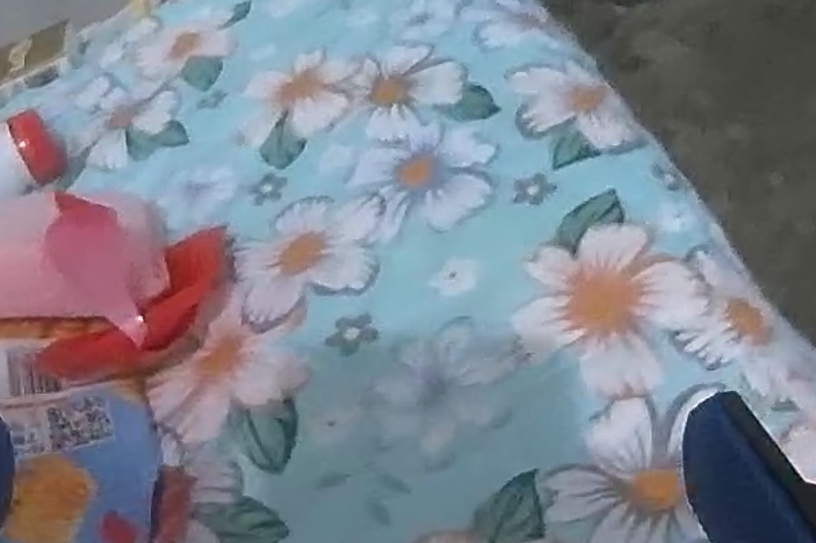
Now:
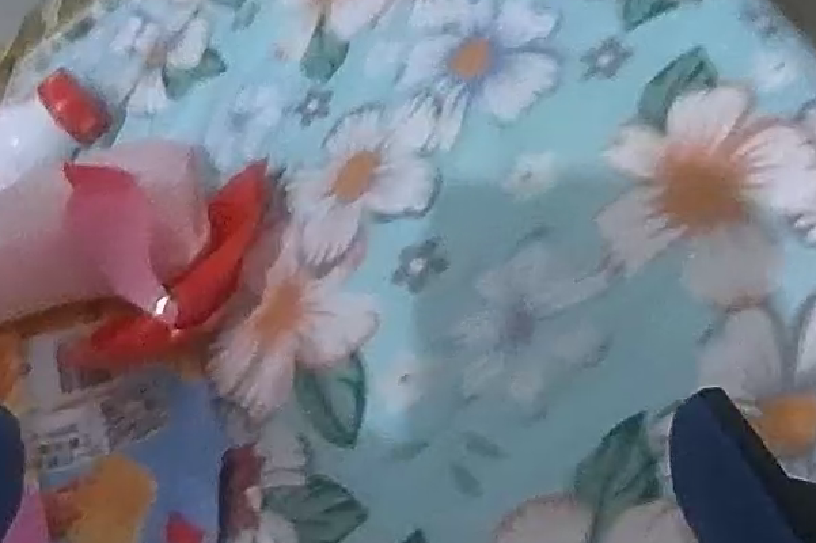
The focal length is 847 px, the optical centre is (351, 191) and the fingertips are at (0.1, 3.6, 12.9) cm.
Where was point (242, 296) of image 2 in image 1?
[187, 339]
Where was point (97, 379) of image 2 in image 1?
[46, 387]
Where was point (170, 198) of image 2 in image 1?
[138, 241]
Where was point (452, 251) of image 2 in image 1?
[383, 326]
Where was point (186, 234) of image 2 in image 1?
[148, 275]
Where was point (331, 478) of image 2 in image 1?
[258, 499]
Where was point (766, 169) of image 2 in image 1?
[657, 293]
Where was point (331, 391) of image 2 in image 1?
[264, 427]
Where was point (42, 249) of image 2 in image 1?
[18, 261]
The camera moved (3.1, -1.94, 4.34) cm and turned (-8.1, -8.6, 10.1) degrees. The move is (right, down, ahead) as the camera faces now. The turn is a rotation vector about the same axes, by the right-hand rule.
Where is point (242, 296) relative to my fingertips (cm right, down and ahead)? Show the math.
Same point in image 1: (187, 339)
Lens distortion: small
Corrected for the turn = (187, 339) rotated by (8.1, 8.6, -10.1) degrees = (334, 231)
Parallax in x = 334 − 242 = 92 px
Pixels from centre = 334 − 351 = -17 px
Depth = (focal length × move right − pixels from centre × move ahead) / parallax = (847 × 3.1 − (-17) × 4.34) / 92 = (2625.7 − (-73.78)) / 92 = 2699.48 / 92 = 29.3 cm
Right of the camera = (x − centre x) × depth / focal length = (242 − 351) × 29.3 / 847 = -3.8 cm
Down from the camera = (y − centre y) × depth / focal length = (296 − 191) × 29.3 / 847 = 3.6 cm
Offset = (right, down, depth) − fingertips = (-3.8, 3.6, 29.3) − (0.1, 3.6, 12.9) = (-3.9, 0.0, 16.4) cm
Would the fingertips close on that exact spot? no
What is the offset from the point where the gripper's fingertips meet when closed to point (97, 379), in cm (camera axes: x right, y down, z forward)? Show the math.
Same point in image 1: (46, 387)
Lens distortion: large, but it has little effect on this depth
Corrected for the turn = (46, 387) rotated by (8.1, 8.6, -10.1) degrees = (214, 296)
Parallax in x = 214 − 97 = 117 px
Pixels from centre = 214 − 351 = -137 px
Depth = (focal length × move right − pixels from centre × move ahead) / parallax = (847 × 3.1 − (-137) × 4.34) / 117 = (2625.7 − (-594.58)) / 117 = 3220.28 / 117 = 27.5 cm
Right of the camera ≈ -8.7 cm
Down from the camera ≈ 6.4 cm
Offset = (right, down, depth) − fingertips = (-8.7, 6.4, 27.5) − (0.1, 3.6, 12.9) = (-8.8, 2.8, 14.6) cm
Would the fingertips close on that exact spot? no
